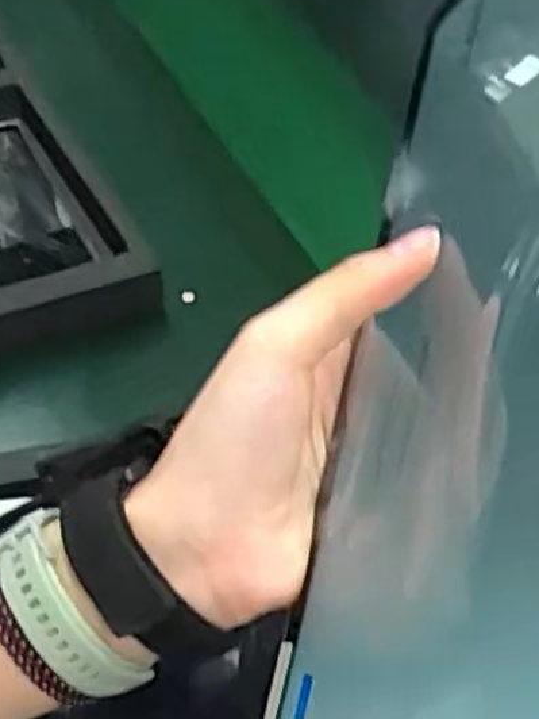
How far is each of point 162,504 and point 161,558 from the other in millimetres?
15

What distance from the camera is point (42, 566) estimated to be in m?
0.276

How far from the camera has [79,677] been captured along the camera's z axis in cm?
27.6

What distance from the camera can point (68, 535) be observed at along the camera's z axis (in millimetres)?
282

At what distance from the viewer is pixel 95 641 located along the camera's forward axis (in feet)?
0.901

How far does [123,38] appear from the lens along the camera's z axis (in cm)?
77.7

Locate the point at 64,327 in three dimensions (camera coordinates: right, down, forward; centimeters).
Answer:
(-11.1, -1.6, 51.9)

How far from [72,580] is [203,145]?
520 mm

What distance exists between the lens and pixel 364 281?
27.1 centimetres

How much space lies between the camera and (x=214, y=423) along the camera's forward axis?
0.269 metres

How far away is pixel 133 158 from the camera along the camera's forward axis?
0.744 metres

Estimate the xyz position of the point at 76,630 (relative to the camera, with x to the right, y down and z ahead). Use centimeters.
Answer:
(-5.7, 8.0, 27.3)

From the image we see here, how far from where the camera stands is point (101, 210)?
0.575m

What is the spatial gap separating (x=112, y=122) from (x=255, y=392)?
53.0 cm

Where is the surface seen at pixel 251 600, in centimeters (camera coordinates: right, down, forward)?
(-0.5, 7.0, 27.4)
